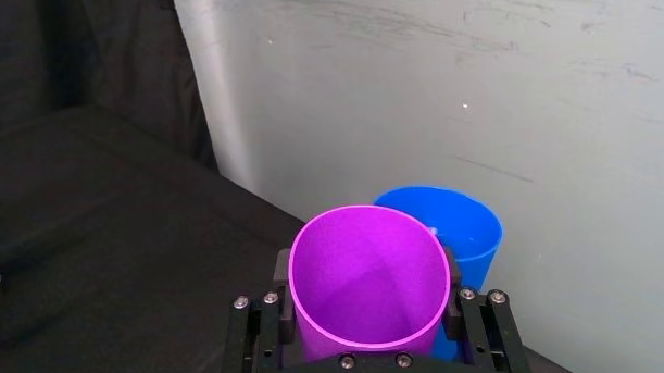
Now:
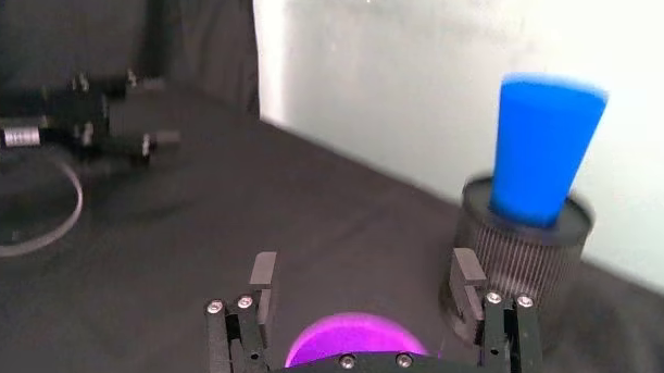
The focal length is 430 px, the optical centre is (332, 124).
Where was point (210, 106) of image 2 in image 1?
[125, 141]
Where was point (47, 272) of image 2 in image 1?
out of view
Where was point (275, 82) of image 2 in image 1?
[219, 81]
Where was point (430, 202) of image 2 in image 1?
hidden
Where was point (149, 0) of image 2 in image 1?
[45, 20]
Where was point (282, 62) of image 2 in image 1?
[221, 60]
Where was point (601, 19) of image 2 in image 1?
[552, 9]
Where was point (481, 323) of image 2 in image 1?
on the gripper
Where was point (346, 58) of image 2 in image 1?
[284, 55]
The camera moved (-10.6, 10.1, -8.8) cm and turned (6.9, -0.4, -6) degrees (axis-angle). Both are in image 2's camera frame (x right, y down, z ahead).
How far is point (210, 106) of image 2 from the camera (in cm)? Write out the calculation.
In image 1: (125, 141)
Lens distortion: small
Without the rotation = (125, 141) rotated by (-6.9, 0.4, 6) degrees = (123, 171)
Shift in x = 123 − 210 = -87 px
Pixels from centre = 123 − 332 = -209 px
Depth = (focal length × move right − pixels from centre × move ahead) ÷ shift = (430 × (-10.6) − (-209) × (-8.8)) ÷ (-87) = (-4558 − 1839.2) ÷ (-87) = -6397.2 ÷ (-87) = 73.5 cm
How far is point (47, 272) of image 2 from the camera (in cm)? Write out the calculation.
In image 1: out of view, so can't triangulate
Depth ≈ 33.5 cm
